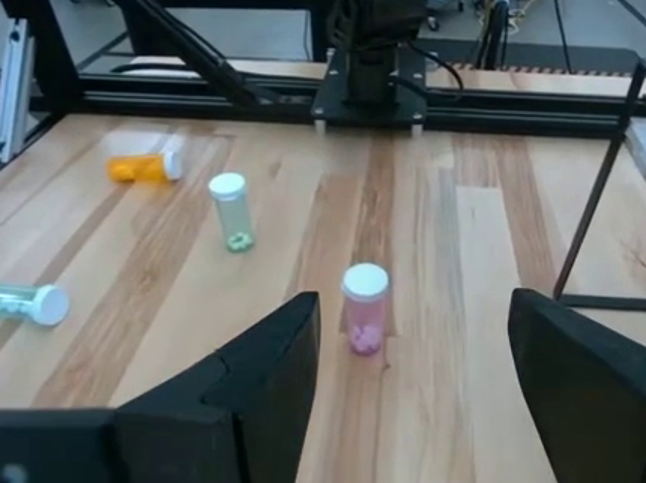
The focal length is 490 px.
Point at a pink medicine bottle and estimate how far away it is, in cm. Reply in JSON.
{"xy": [367, 278], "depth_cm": 28.8}
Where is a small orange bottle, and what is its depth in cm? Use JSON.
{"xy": [156, 167], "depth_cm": 45.9}
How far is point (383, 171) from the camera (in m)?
0.486
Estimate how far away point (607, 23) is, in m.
3.478
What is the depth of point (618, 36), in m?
3.267
